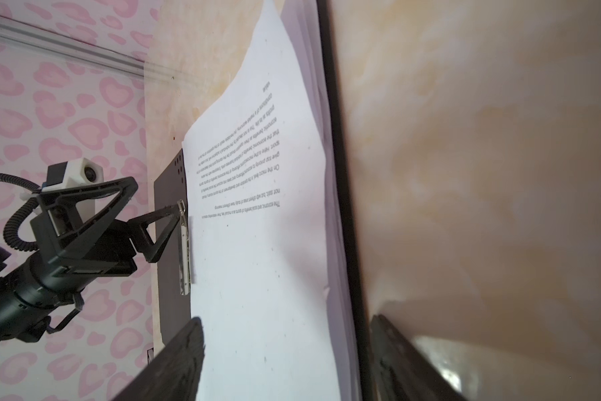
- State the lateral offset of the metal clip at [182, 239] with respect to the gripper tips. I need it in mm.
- Maybe 131 mm to the left.
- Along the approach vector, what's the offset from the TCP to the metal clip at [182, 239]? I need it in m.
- It's 0.177 m.
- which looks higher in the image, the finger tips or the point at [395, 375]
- In the image, the finger tips appear higher than the point at [395, 375].
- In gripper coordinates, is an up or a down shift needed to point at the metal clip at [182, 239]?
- You'd move down.
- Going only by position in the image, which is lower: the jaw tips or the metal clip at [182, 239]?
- The jaw tips are lower in the image.
